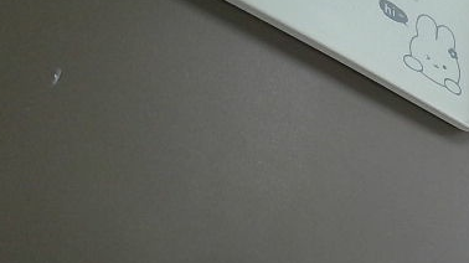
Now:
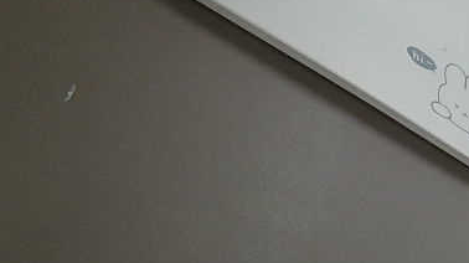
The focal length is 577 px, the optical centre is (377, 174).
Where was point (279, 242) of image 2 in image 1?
[264, 204]
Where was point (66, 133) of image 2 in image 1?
[57, 116]
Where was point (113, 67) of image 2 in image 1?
[94, 46]
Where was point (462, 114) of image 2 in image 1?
[433, 66]
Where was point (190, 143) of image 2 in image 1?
[174, 116]
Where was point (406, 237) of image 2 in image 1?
[381, 190]
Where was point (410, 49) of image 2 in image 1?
[381, 2]
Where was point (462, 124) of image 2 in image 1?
[433, 76]
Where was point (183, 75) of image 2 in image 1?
[161, 48]
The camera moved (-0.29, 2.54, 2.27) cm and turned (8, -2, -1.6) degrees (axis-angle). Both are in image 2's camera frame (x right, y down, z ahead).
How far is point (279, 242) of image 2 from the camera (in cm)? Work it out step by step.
Same point in image 1: (264, 204)
Lens distortion: small
Without the rotation = (264, 204) rotated by (-8, 2, 1.6) degrees = (281, 283)
Parallax in y = 283 - 242 = 41 px
Pixels from centre = 283 - 174 = 109 px
Depth = (focal length * move down - pixels from centre * move ahead) / parallax = (577 * 2.54 - 109 * 2.27) / 41 = (1465.58 - 247.43) / 41 = 1218.15 / 41 = 29.7 cm
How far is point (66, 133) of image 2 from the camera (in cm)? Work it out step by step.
Same point in image 1: (57, 116)
Lens distortion: small
Without the rotation = (57, 116) rotated by (-8, 2, 1.6) degrees = (85, 189)
Parallax in y = 189 - 133 = 56 px
Pixels from centre = 189 - 174 = 15 px
Depth = (focal length * move down - pixels from centre * move ahead) / parallax = (577 * 2.54 - 15 * 2.27) / 56 = (1465.58 - 34.05) / 56 = 1431.53 / 56 = 25.6 cm
